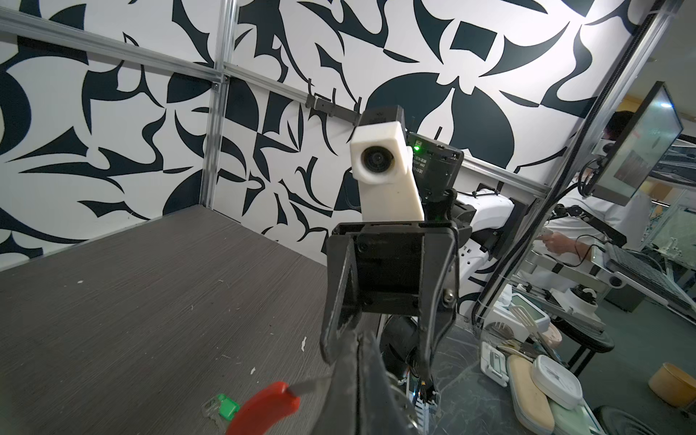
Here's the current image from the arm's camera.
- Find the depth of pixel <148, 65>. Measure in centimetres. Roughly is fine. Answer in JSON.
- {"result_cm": 57}
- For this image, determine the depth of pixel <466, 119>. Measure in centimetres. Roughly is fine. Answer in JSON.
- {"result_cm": 66}
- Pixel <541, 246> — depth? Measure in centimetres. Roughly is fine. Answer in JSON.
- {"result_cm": 71}
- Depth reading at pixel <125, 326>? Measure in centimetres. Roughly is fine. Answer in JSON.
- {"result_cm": 44}
